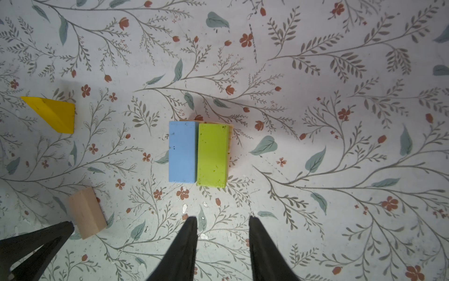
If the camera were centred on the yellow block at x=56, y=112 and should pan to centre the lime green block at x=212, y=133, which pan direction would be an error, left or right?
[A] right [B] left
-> B
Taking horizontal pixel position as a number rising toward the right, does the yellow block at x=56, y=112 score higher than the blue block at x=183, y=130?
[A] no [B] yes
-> A
